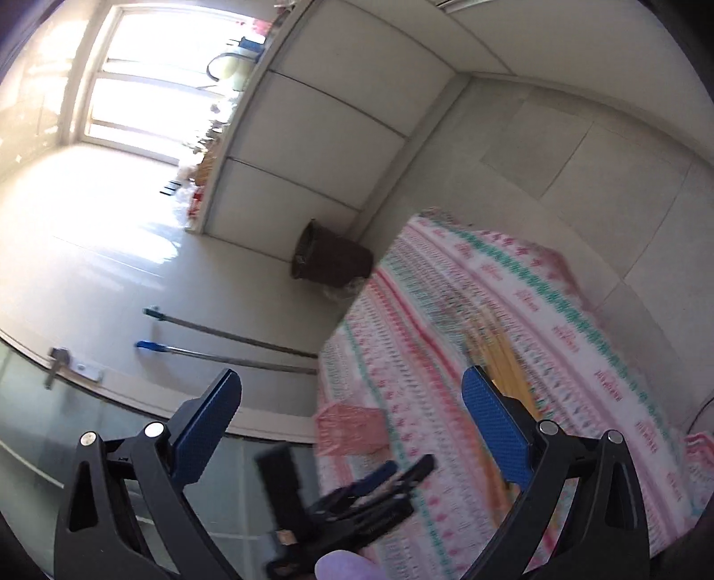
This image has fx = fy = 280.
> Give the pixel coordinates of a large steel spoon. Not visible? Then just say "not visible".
not visible
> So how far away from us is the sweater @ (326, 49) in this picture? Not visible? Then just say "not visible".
not visible
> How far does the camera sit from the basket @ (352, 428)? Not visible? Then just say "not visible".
14.8 inches
